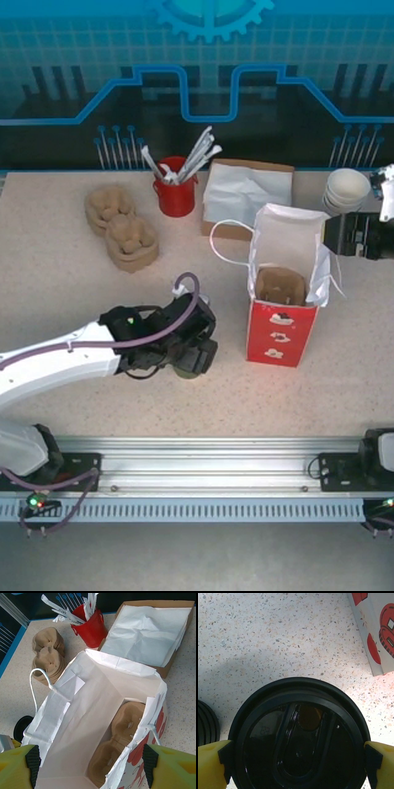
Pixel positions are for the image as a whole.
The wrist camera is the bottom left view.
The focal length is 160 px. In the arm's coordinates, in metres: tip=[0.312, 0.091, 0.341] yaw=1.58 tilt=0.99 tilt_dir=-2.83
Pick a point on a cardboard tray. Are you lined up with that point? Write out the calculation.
Cardboard tray: at (120, 744)
Spot straight below the gripper: (130, 761)
Error right in the image: about -0.057 m
Error up in the image: about 0.048 m
Image right, in the arm's axes = (cos(yaw), sin(yaw)) = (cos(1.58), sin(1.58)) = (-0.009, 1.000)
Image up, in the arm's axes = (-sin(yaw), cos(yaw)) = (-1.000, -0.009)
Move = error right * image right + error up * image up = -0.057 * (-0.009, 1.000) + 0.048 * (-1.000, -0.009) = (-0.047, -0.057) m
Target = tip + move = (0.312, 0.091) + (-0.047, -0.057) = (0.265, 0.034) m
Length of the move = sqrt((-0.047)^2 + (-0.057)^2) = 0.074 m
Lined up (within 0.02 m)? 0.074 >= 0.02, so no
